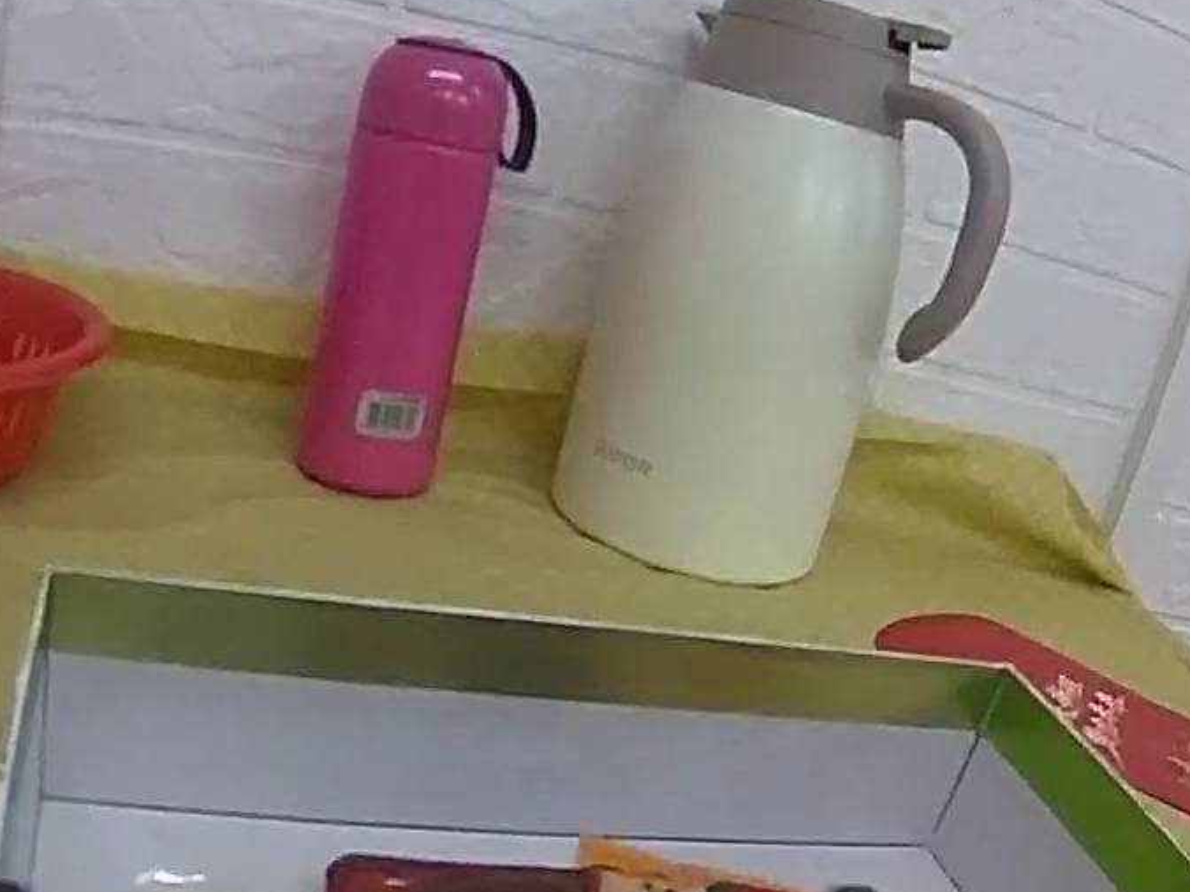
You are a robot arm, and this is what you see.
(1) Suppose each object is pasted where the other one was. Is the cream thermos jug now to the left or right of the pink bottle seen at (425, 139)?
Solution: left
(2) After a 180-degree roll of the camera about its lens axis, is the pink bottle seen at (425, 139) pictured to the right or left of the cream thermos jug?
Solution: right
